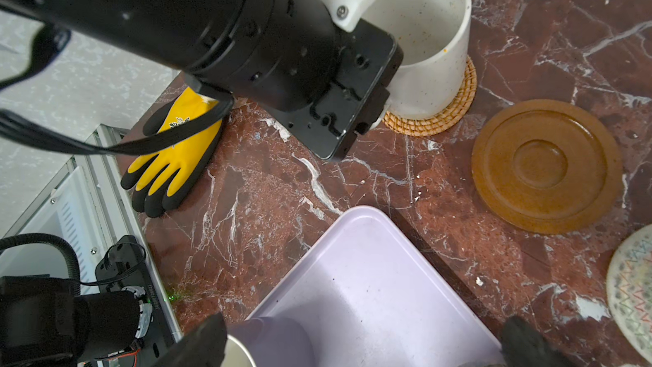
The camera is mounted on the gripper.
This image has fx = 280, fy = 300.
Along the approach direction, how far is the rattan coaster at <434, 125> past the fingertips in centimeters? 20.6 cm.
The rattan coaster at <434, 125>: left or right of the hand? Right.
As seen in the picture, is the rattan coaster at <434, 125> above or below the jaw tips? Above.
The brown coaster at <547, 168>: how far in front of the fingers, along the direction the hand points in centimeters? 15.1 cm.
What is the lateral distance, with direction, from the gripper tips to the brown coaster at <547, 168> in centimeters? 15.8 cm to the right.
